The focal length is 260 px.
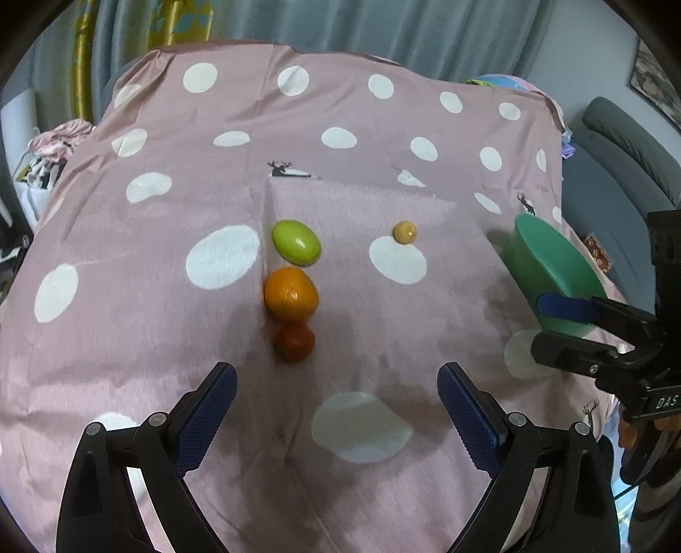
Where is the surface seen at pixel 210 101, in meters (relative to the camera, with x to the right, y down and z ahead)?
(-0.248, -0.365, 0.364)

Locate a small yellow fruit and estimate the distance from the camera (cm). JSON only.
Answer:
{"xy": [404, 232], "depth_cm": 29.1}

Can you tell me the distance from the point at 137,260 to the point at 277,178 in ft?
0.587

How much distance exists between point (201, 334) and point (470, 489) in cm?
22.2

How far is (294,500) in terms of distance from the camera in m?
0.108

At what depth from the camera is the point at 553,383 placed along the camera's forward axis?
184mm

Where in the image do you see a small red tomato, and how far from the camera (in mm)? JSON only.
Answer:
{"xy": [294, 341], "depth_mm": 176}

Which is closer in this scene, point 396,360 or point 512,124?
point 396,360

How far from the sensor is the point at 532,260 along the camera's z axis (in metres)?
0.235

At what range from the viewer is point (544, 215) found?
21.42 inches

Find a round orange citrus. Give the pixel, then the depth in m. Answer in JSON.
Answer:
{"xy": [290, 294], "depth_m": 0.181}

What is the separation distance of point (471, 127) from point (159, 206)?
698mm

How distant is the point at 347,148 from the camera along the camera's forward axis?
0.438m

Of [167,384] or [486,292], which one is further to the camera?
[486,292]

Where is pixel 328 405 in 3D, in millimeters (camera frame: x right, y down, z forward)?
(-7, 81, 171)

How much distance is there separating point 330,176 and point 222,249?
0.220m

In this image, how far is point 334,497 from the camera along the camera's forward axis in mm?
113

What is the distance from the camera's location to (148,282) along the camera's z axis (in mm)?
185

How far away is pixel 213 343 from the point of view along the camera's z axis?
158mm

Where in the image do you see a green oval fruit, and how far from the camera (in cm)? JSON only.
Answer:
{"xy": [296, 241], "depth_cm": 22.8}

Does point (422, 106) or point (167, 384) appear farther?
point (422, 106)
